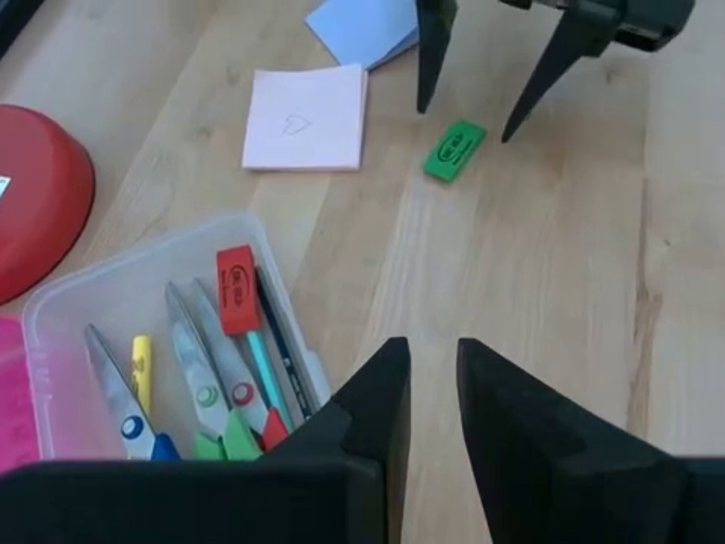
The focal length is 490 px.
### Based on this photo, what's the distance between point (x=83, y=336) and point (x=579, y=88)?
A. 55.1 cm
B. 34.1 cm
B.

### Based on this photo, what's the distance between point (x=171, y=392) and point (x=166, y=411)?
1.0 cm

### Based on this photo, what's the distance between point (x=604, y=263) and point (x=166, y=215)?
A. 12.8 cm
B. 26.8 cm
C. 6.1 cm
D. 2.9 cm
B.

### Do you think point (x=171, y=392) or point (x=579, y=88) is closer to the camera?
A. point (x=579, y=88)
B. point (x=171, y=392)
B.

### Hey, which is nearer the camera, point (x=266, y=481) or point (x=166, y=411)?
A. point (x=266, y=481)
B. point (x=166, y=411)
A.

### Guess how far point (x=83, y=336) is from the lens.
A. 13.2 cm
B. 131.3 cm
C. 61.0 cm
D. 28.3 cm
D.

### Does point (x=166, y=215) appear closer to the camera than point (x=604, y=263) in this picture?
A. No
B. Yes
A.

